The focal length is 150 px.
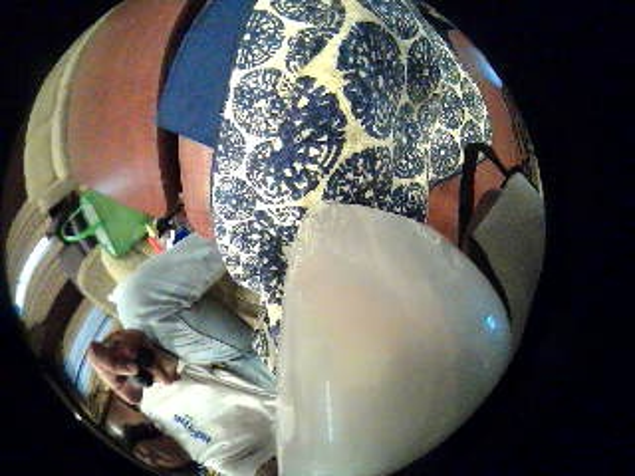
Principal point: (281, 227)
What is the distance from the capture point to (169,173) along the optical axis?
15.7 cm

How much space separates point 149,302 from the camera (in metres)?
0.23

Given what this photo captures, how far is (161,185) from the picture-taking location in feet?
0.51

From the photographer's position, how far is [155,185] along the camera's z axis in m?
0.16

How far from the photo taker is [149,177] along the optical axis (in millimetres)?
150
